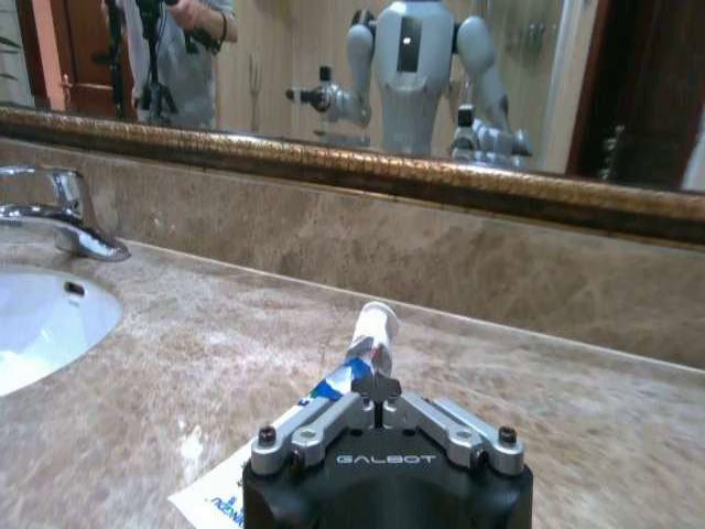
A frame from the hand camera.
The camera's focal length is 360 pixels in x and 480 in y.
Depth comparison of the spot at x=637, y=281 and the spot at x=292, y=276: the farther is the spot at x=292, y=276.
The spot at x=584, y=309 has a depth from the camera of 10 inches.
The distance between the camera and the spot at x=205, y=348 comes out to 9 inches.
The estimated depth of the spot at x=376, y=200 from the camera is 11 inches.
